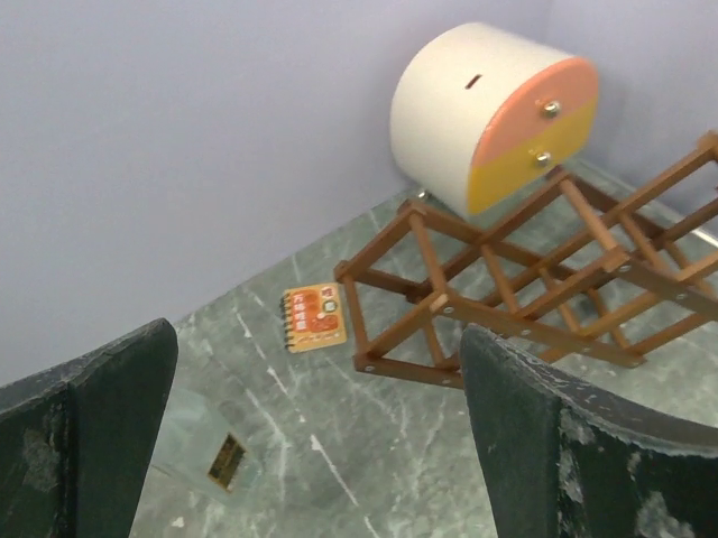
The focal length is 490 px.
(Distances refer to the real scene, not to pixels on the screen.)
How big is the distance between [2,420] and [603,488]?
88 mm

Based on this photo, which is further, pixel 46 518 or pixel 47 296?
pixel 47 296

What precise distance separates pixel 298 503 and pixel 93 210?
1.358 feet

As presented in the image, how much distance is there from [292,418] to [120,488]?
0.516 m

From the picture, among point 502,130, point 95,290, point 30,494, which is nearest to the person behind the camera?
point 30,494

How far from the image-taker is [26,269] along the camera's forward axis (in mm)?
548

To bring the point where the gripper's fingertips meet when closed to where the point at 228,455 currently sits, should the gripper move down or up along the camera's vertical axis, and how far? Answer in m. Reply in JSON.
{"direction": "down", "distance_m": 0.166}

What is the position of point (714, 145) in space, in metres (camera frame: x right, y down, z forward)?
(0.345, -0.121, 0.484)

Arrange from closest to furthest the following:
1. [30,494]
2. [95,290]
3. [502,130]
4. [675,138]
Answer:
[30,494], [502,130], [95,290], [675,138]

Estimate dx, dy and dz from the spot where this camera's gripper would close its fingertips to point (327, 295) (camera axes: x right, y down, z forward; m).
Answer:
(-0.034, 0.020, 0.557)

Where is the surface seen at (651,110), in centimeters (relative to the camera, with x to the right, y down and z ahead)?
(42.5, -23.2, 72.2)

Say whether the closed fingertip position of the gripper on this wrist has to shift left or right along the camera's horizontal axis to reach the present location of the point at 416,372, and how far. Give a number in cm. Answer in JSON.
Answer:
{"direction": "right", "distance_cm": 7.1}

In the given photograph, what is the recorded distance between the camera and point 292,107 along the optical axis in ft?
2.027

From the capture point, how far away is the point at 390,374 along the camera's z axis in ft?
1.578

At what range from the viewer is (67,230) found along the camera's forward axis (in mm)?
548

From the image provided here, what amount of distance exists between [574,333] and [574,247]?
10.6 centimetres

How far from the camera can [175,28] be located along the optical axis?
487 millimetres

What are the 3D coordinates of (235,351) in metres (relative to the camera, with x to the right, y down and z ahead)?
(-0.175, 0.116, 0.674)

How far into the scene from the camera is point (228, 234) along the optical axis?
0.683 metres

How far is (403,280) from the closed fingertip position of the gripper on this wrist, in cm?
43.3

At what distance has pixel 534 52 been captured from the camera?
23.14 inches

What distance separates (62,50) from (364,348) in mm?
403

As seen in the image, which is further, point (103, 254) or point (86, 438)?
point (103, 254)

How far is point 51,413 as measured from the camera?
0.262 ft

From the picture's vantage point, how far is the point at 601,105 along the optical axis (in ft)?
2.576

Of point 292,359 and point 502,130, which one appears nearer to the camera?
point 502,130

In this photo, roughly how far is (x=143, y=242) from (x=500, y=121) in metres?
0.464
